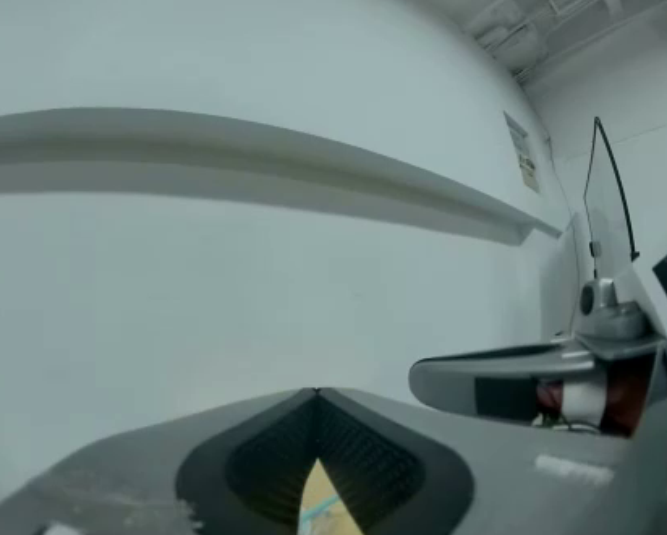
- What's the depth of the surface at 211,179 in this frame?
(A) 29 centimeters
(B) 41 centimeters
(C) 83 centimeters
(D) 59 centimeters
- (D) 59 centimeters
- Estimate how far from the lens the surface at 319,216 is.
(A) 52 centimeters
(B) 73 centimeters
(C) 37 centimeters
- (B) 73 centimeters
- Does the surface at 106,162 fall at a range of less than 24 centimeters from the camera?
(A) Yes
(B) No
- (B) No
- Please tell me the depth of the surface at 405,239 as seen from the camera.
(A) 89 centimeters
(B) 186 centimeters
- (A) 89 centimeters
